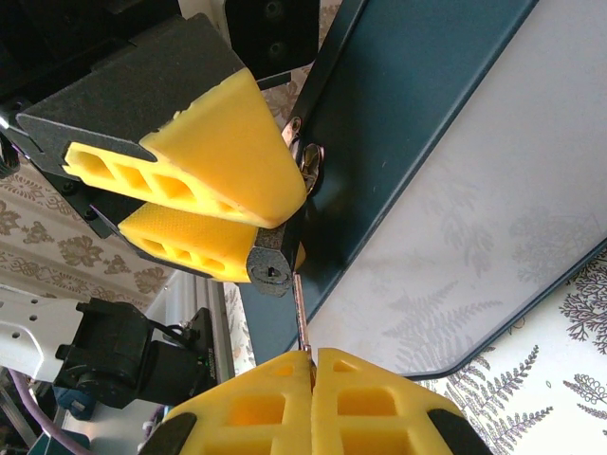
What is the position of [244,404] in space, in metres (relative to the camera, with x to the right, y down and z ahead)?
(-0.012, 0.034, 0.071)

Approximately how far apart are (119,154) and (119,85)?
0.061ft

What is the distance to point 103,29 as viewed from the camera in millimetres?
112

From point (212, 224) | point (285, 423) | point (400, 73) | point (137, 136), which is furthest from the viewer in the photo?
point (212, 224)

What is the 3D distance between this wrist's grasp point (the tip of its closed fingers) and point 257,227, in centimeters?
3.9

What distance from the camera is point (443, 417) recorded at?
6.1 cm

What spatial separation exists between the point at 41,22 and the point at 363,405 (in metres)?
0.126

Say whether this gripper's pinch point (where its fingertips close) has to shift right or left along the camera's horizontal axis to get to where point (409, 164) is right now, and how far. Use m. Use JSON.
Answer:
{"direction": "right", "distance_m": 0.027}

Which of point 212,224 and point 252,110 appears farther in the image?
point 212,224

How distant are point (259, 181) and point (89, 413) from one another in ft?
2.573

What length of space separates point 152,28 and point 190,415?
0.115m

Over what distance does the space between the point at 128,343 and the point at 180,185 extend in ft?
1.070

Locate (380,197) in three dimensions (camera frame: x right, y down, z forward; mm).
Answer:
(22, -9, 109)

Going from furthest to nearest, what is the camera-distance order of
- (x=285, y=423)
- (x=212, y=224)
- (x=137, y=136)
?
1. (x=212, y=224)
2. (x=137, y=136)
3. (x=285, y=423)

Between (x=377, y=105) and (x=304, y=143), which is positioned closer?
(x=377, y=105)

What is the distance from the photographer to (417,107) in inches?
4.02

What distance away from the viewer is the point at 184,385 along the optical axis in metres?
0.397

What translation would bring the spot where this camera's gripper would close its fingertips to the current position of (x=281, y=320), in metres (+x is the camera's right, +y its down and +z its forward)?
(-0.011, 0.001, 0.050)

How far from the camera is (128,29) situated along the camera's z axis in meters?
0.114

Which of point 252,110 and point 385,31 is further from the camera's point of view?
point 385,31

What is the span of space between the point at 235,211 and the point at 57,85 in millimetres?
67

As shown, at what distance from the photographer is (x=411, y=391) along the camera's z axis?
0.069 meters

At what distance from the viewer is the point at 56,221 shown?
0.612 meters

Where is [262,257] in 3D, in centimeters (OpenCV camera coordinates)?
(-1.2, 0.8, 10.1)

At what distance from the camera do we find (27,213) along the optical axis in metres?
0.594

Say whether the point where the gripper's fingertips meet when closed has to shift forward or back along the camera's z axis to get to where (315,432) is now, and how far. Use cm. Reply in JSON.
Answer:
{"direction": "back", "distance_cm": 3.5}

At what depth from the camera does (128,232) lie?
0.130 m
